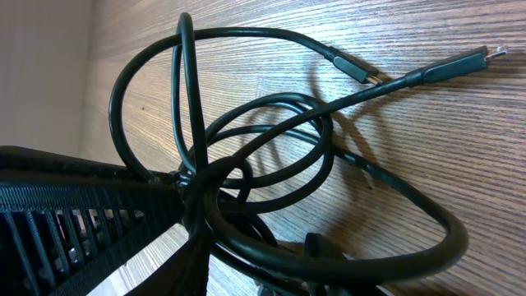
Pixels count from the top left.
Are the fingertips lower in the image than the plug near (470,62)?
yes
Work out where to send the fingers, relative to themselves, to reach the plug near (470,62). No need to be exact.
right 8cm, up 6cm, forward 4cm
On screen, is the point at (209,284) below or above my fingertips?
below
